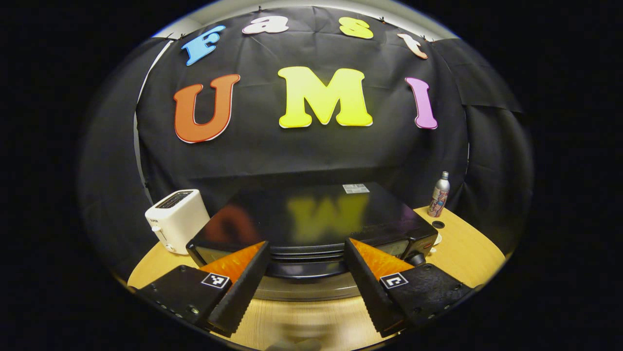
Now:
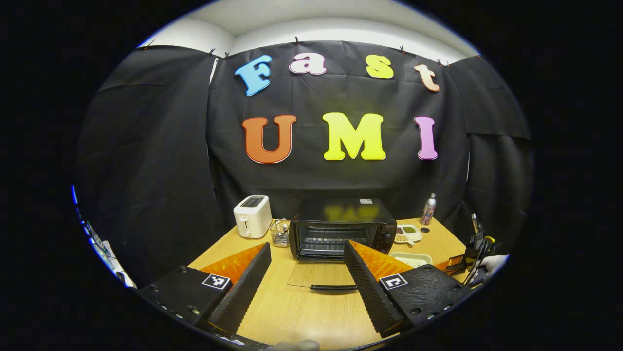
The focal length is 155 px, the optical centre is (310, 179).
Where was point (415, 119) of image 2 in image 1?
[406, 79]
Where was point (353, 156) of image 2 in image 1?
[325, 120]
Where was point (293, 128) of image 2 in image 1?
[235, 90]
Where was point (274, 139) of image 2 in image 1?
[209, 108]
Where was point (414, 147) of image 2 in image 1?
[409, 112]
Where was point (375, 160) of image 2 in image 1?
[358, 126]
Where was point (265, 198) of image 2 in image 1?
[193, 192]
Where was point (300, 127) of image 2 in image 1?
[245, 88]
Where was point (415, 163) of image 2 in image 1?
[412, 132]
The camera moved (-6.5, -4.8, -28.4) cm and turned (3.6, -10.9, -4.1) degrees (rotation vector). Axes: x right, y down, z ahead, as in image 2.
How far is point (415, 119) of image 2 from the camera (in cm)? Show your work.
Same point in image 1: (406, 79)
Lens distortion: too large to triangulate
Depth ≈ 67.2 cm
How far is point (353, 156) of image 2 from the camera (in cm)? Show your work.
Same point in image 1: (325, 120)
Lens distortion: too large to triangulate
Depth ≈ 76.8 cm
